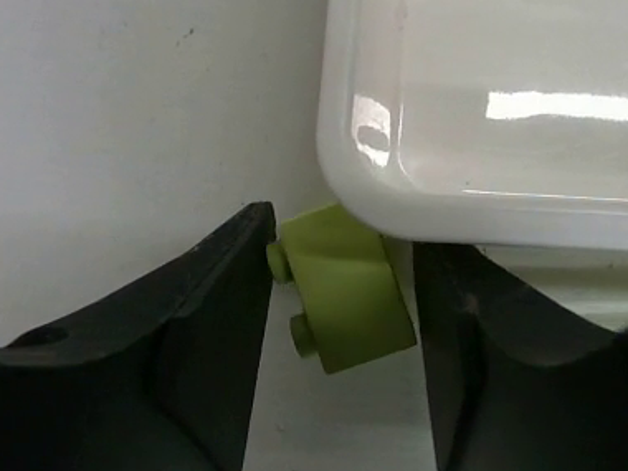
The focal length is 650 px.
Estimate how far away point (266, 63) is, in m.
0.16
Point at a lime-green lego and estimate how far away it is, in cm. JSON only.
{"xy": [342, 306], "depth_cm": 12.8}
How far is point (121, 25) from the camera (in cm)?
16.6
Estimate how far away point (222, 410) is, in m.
0.09
